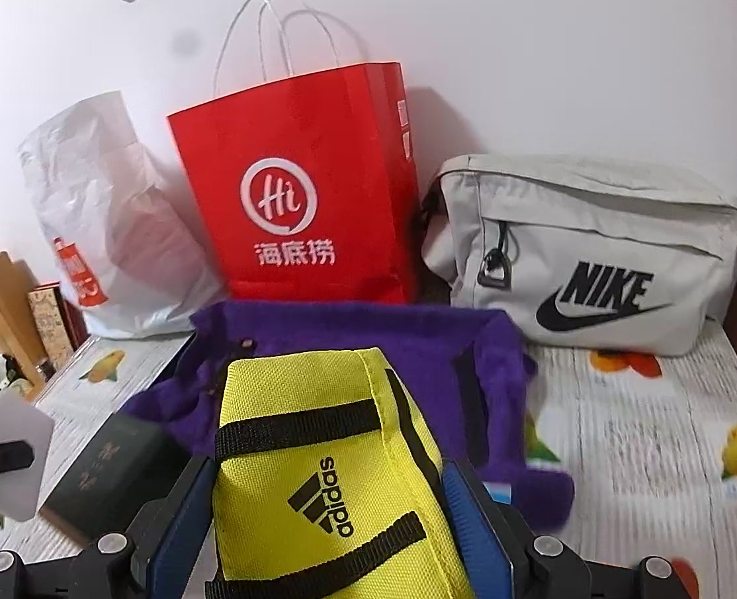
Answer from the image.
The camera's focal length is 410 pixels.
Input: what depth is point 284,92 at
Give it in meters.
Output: About 0.341 meters from the camera.
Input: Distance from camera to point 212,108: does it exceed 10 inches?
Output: Yes.
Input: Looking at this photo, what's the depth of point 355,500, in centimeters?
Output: Estimated at 10.1 centimeters.
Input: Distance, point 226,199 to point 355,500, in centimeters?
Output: ~39.0 centimeters
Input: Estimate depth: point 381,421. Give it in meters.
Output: About 0.120 meters from the camera.
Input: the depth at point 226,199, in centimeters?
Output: About 42.0 centimeters from the camera.
